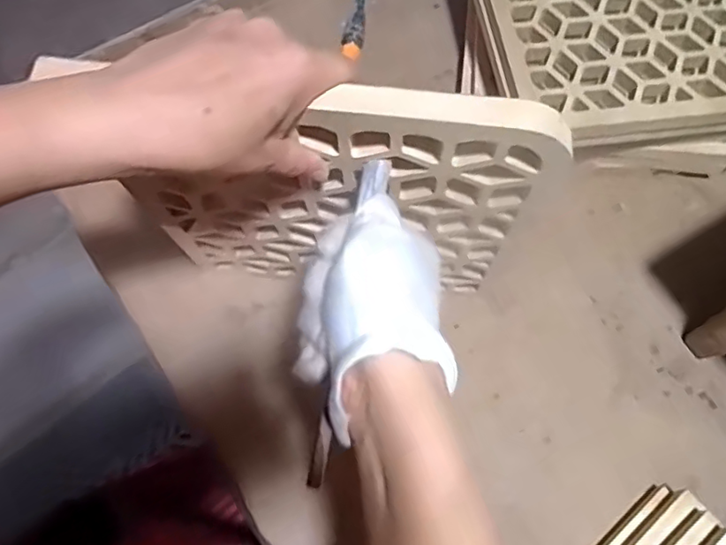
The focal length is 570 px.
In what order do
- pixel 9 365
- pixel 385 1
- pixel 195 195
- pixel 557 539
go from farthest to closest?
pixel 9 365 > pixel 385 1 > pixel 557 539 > pixel 195 195

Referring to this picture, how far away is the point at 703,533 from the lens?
43.2 cm

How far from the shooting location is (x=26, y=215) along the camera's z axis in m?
1.78

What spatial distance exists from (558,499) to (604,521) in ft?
0.14

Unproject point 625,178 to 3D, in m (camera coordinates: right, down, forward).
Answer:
(0.293, -0.104, 0.617)

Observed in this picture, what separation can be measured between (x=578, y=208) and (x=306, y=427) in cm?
35.5

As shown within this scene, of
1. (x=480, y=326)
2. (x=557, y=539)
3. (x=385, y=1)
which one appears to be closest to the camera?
(x=557, y=539)

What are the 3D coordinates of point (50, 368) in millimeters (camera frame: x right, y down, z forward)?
(-840, 258, 1632)

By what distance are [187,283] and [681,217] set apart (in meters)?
0.53

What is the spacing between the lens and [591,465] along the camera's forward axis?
0.50 m

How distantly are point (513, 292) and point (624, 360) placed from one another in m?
0.12

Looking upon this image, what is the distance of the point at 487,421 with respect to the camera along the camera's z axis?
530 mm

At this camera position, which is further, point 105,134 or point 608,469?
point 608,469

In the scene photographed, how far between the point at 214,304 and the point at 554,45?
429 millimetres

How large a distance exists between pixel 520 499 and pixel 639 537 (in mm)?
97

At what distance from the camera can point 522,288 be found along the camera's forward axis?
0.57 m

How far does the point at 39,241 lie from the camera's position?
1.81m

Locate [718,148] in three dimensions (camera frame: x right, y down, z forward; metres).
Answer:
(0.380, -0.132, 0.582)

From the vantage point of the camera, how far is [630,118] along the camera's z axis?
20.15 inches

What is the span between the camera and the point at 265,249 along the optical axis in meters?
0.51

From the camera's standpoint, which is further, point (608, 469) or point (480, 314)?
point (480, 314)

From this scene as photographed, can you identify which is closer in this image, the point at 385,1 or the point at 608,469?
the point at 608,469

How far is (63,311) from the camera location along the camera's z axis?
1.70m
